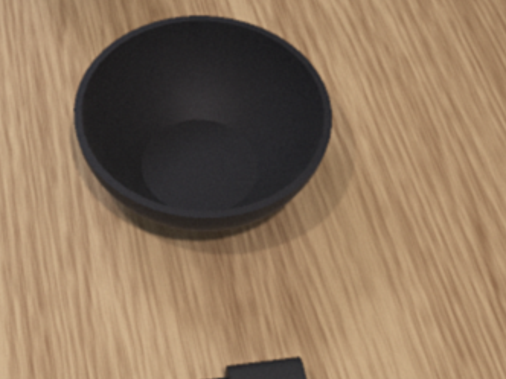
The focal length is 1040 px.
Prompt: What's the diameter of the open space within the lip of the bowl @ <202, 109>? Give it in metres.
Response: 0.147 m

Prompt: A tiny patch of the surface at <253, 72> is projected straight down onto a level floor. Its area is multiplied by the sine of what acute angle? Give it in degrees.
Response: 31 degrees

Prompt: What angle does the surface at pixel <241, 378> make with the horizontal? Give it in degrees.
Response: 2 degrees

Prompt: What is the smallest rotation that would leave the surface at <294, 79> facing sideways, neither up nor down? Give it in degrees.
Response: 18 degrees

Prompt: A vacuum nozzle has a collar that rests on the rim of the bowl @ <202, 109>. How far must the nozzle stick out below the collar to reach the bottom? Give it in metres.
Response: 0.058 m

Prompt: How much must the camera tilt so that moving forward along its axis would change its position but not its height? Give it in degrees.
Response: 55 degrees

